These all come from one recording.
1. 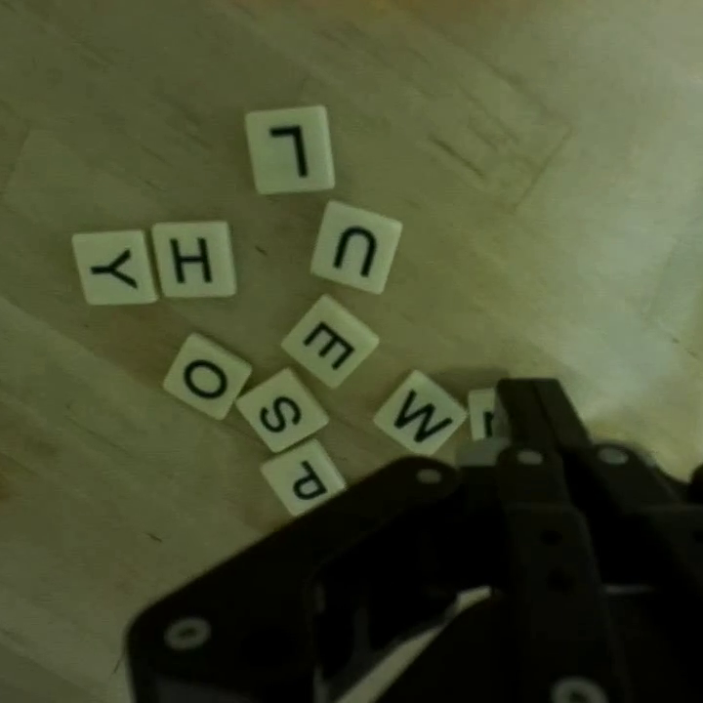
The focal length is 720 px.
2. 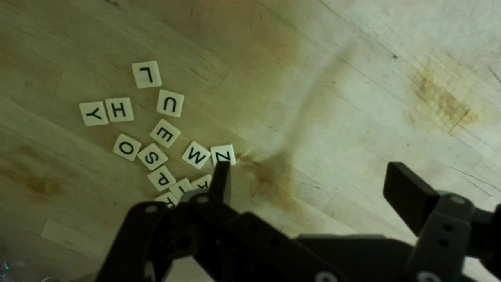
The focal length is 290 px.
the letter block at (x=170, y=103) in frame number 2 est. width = 1.9 centimetres
